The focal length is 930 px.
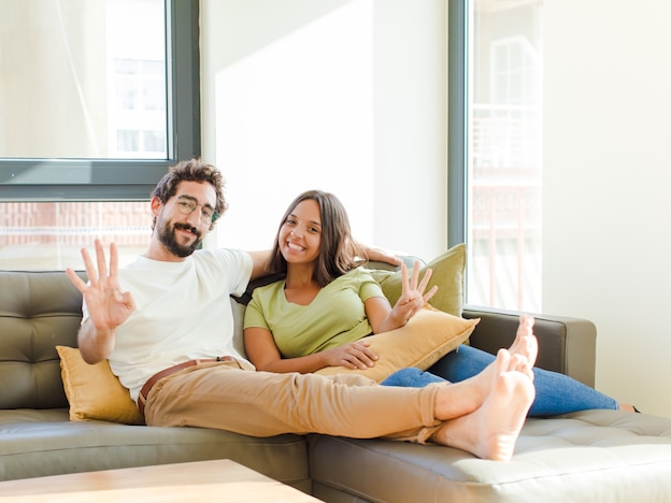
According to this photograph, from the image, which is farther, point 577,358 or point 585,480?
point 577,358

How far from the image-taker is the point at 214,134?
3791mm

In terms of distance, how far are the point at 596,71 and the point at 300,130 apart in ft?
4.19

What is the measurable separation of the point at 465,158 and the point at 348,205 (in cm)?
62

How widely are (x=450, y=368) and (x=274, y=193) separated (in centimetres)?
146

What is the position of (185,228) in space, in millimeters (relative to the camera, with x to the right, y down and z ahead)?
(-453, -70, 2797)

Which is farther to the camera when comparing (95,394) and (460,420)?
(95,394)

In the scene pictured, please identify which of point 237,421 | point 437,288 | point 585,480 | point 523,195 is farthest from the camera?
point 523,195

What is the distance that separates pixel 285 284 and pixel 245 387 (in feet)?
2.24

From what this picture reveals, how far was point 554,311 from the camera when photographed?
3416 mm

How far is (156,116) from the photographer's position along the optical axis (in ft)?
12.7

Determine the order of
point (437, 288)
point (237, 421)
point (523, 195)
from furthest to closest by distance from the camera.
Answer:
point (523, 195) > point (437, 288) > point (237, 421)

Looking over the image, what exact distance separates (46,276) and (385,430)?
1.27 m

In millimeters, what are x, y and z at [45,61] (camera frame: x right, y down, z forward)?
(-1153, -755, 3686)

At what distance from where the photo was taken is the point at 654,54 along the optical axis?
9.90 ft

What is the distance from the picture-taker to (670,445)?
2057mm

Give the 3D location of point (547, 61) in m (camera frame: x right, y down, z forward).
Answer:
(0.79, -0.71, 3.44)

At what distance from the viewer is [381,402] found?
2.15m

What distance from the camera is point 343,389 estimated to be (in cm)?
223

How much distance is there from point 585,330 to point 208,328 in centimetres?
111

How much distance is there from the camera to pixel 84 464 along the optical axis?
213 cm

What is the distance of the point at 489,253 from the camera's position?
4074mm
